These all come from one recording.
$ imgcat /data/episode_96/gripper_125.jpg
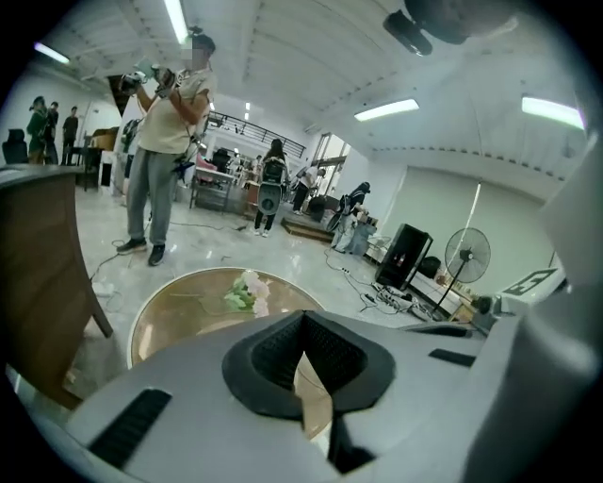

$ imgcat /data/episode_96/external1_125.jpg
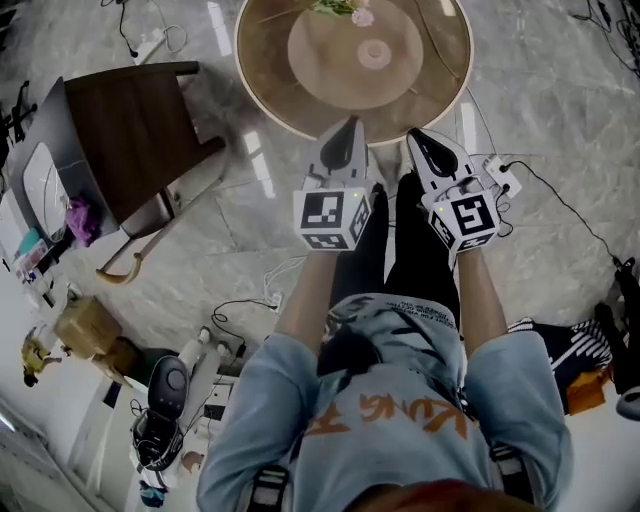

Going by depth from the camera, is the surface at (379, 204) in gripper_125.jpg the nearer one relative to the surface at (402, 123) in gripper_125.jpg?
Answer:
no
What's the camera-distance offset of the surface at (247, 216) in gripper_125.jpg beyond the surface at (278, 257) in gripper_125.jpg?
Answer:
approximately 0.98 m
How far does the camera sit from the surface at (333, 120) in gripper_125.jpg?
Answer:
approximately 2.67 m
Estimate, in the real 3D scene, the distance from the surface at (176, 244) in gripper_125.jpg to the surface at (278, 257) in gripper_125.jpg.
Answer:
approximately 1.20 m
